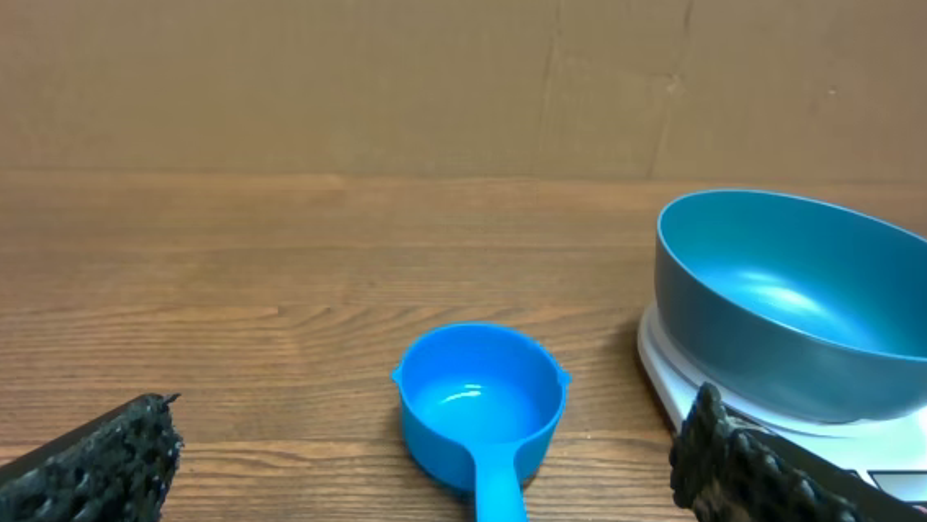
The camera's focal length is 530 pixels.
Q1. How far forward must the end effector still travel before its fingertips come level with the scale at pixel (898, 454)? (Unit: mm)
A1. The scale at pixel (898, 454) is 130 millimetres ahead.

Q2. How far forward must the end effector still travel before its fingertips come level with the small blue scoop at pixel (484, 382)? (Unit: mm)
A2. The small blue scoop at pixel (484, 382) is 179 millimetres ahead.

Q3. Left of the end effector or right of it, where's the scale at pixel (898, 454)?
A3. I'd say right.

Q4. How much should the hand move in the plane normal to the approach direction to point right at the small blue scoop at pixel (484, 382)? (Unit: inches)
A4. The alignment correction needed for the small blue scoop at pixel (484, 382) in gripper coordinates is 1.2 inches to the right and 5.8 inches down.

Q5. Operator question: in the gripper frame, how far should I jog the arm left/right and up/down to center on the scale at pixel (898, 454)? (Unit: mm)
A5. To center the scale at pixel (898, 454) on the tool axis, the gripper moves 245 millimetres to the right and 153 millimetres down.

